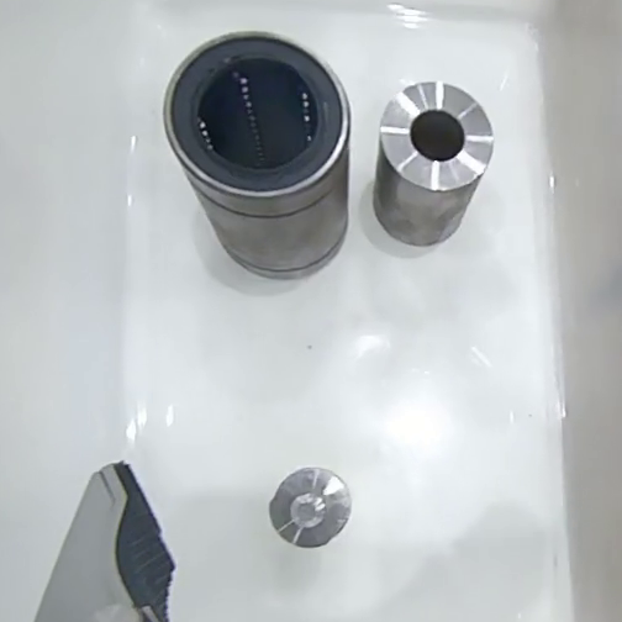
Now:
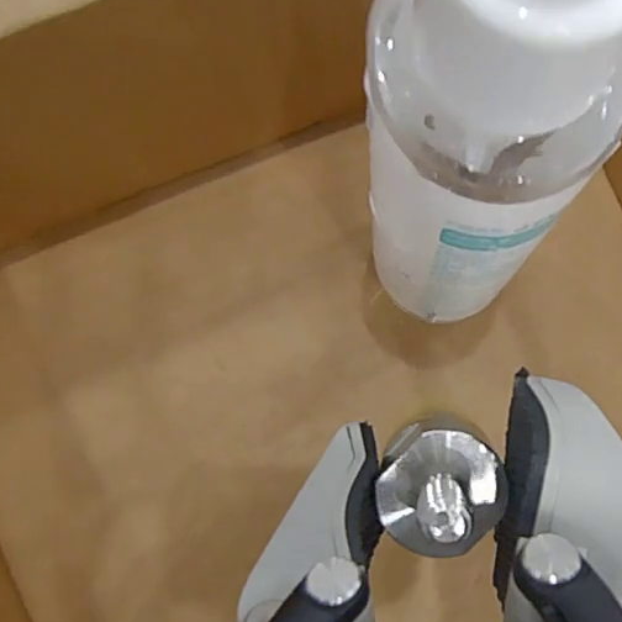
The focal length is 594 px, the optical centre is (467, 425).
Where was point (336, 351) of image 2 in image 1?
out of view
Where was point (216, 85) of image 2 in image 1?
out of view
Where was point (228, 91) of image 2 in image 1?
out of view
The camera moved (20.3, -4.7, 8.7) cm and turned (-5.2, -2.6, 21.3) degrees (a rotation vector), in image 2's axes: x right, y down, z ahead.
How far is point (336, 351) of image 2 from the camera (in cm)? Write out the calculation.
Same point in image 1: out of view, so can't triangulate
Depth ≈ 17.1 cm
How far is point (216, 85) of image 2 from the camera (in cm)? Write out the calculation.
Same point in image 1: out of view, so can't triangulate
Depth ≈ 13.8 cm
